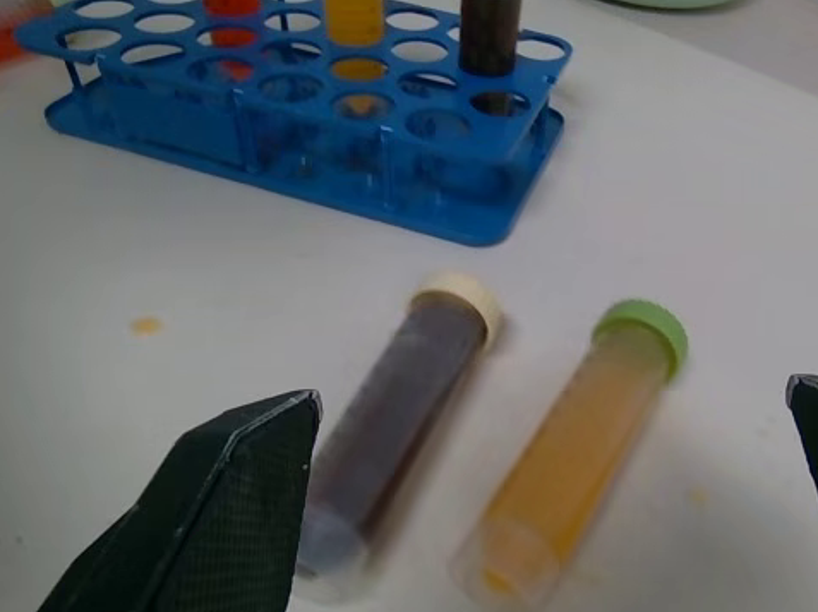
Ignore everything else; how wide is the yellow test tube at (525, 539)? Report lengths in mm. Number only.
28
the yellow test tube at (525, 539) vs the green cap at (643, 312), which is further away
green cap
